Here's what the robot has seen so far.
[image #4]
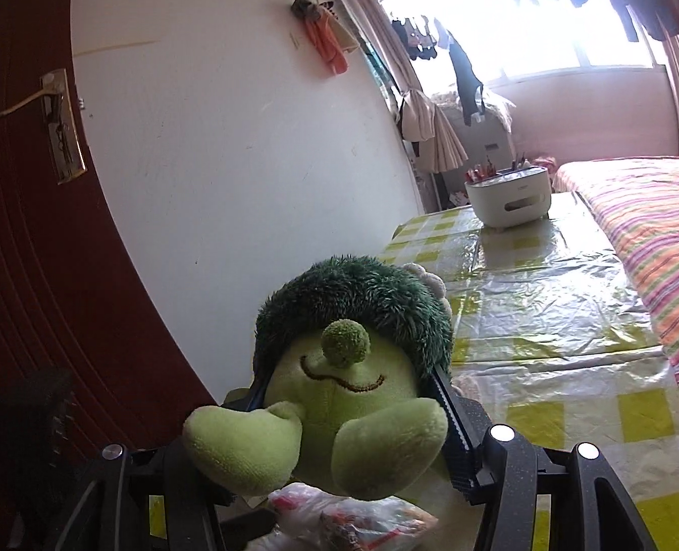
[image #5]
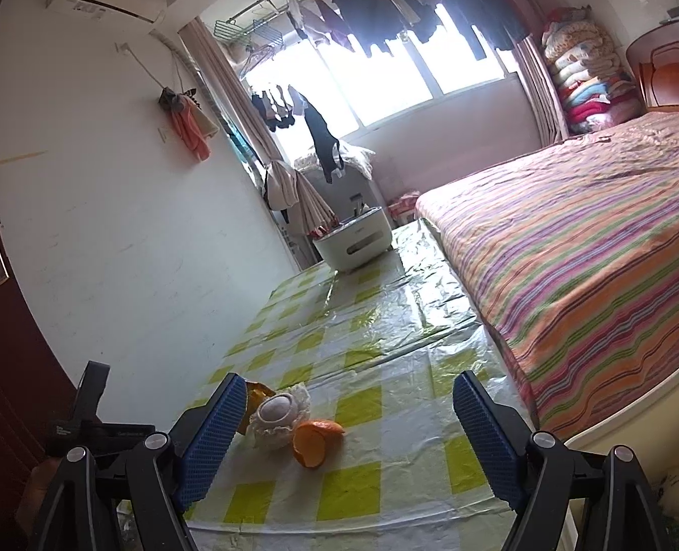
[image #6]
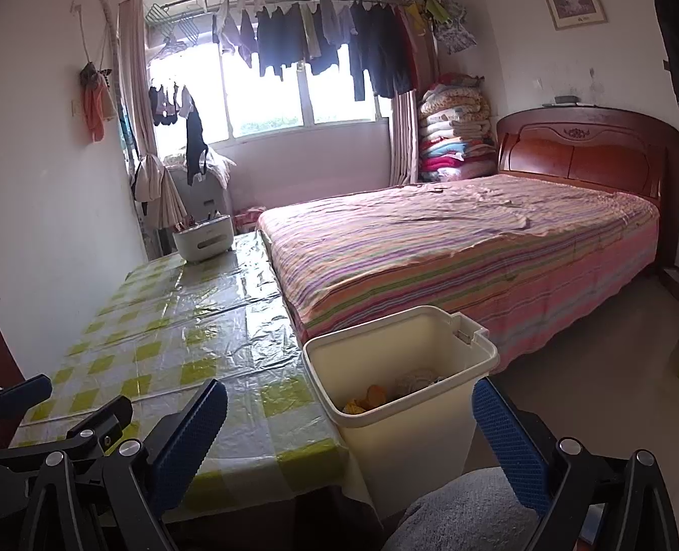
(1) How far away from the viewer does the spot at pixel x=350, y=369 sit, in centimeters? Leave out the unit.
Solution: 44.3
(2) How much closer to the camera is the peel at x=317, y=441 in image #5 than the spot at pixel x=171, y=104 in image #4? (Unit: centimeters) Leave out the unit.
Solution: 29.1
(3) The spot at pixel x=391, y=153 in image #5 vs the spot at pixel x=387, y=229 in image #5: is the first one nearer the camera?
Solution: No
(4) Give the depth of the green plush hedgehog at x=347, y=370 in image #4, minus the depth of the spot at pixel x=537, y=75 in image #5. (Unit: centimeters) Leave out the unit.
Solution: -176.1
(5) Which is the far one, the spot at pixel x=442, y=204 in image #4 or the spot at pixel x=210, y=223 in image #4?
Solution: spot at pixel x=442, y=204 in image #4
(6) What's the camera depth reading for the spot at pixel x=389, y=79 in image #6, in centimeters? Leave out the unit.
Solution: 237.0
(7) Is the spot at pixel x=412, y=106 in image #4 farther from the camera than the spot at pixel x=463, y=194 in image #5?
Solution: Yes
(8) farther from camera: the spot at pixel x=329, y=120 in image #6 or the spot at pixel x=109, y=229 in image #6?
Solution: spot at pixel x=329, y=120 in image #6
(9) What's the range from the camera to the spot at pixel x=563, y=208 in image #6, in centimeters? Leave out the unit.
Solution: 105.8
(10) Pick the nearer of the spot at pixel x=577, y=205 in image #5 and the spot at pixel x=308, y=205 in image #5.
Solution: spot at pixel x=577, y=205 in image #5
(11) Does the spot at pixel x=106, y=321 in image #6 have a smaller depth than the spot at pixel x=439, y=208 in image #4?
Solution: Yes
